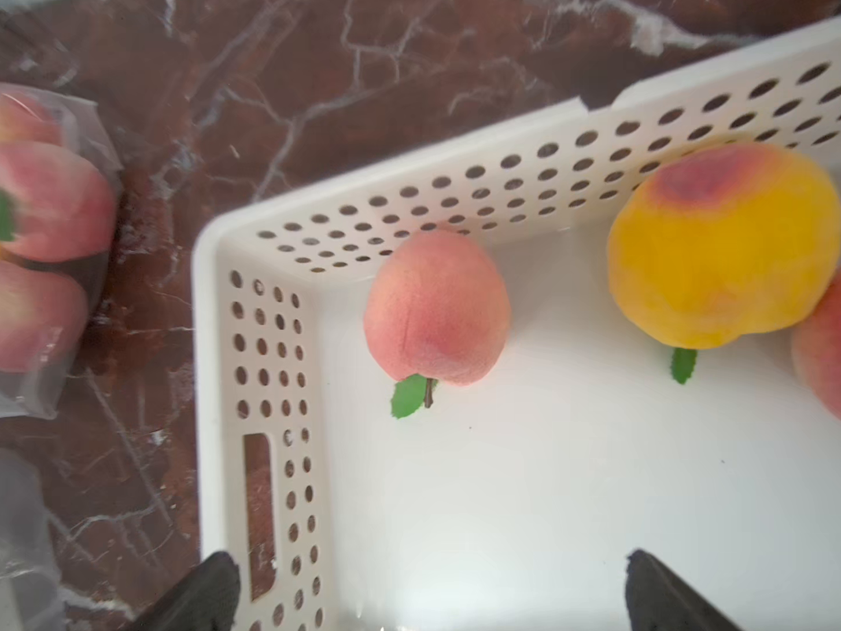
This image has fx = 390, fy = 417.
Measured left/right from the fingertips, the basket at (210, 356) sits 9.8 cm left.
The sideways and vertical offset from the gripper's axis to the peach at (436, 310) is 0.2 cm right and 2.7 cm up.
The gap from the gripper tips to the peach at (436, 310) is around 9.6 cm.
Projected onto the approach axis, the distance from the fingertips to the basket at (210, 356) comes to 9.1 cm.
